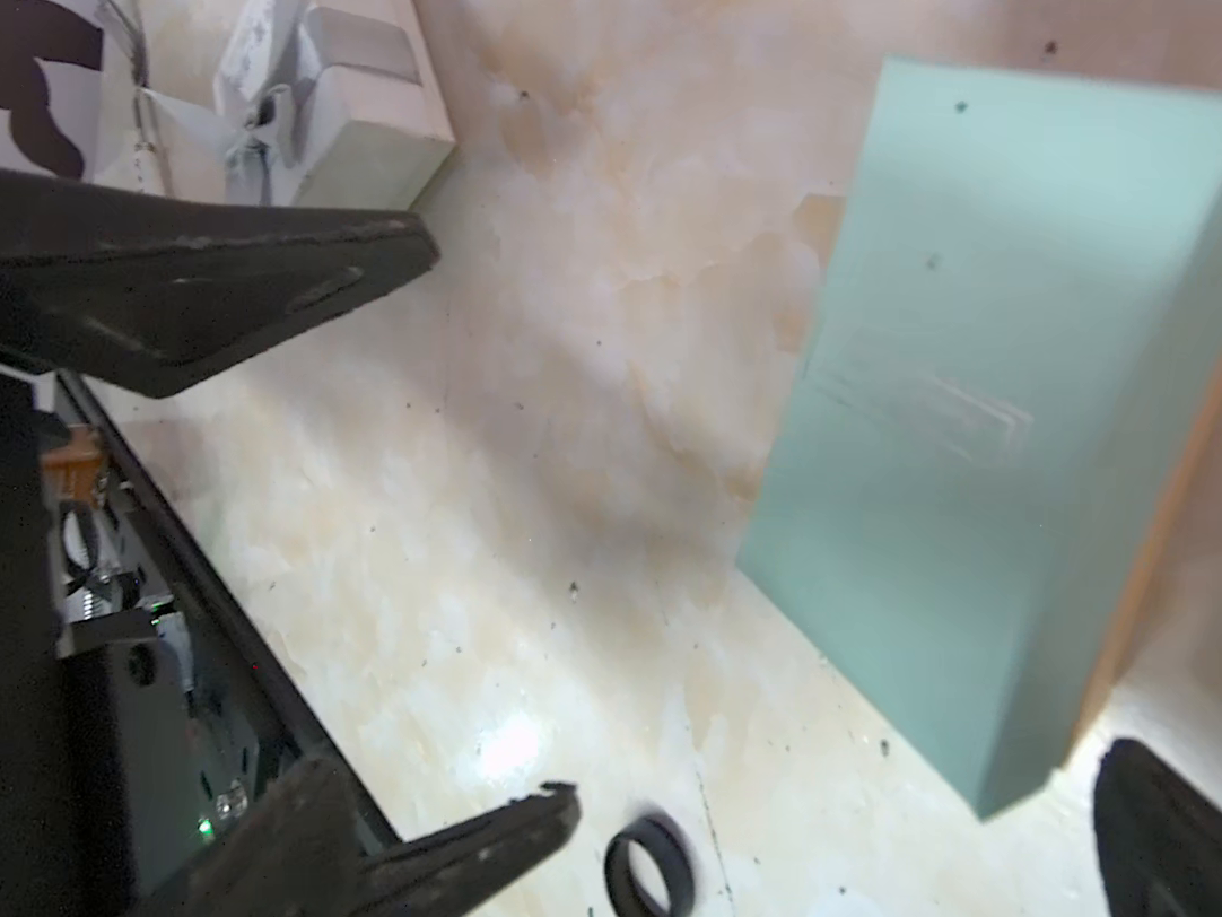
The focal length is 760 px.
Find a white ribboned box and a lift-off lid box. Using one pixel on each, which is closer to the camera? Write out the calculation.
White ribboned box: at (339, 72), depth ≈ 20.2 cm
Lift-off lid box: at (1022, 434), depth ≈ 8.6 cm
Comparison: 8.6 < 20.2
Closer to the camera: lift-off lid box
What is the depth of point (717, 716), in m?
0.171
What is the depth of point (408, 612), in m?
0.255
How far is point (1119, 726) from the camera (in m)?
0.119
